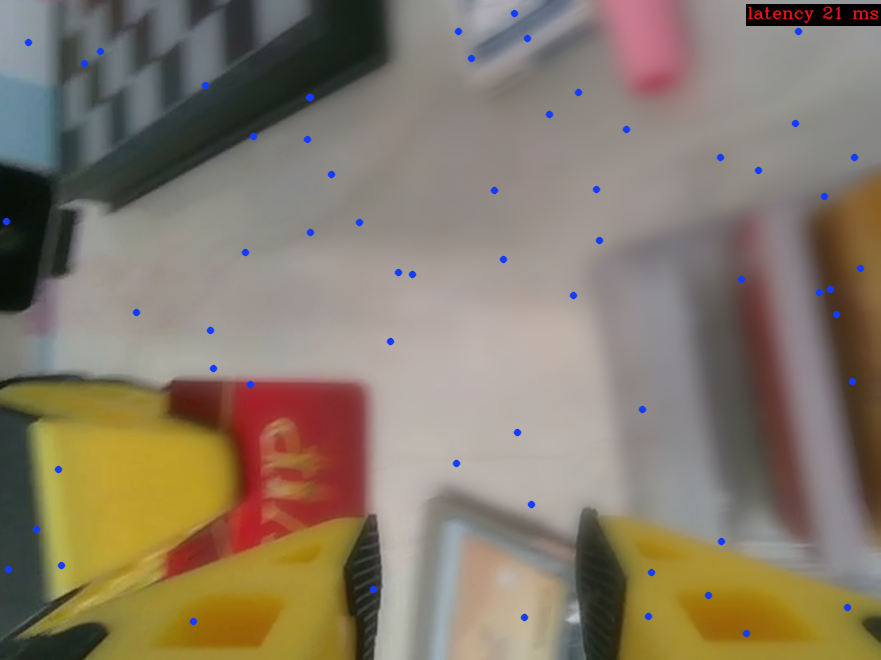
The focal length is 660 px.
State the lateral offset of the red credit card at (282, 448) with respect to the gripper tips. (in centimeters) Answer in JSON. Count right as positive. {"right_cm": -4.1}
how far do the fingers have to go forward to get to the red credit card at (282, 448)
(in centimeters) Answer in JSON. {"estimate_cm": 4.3}
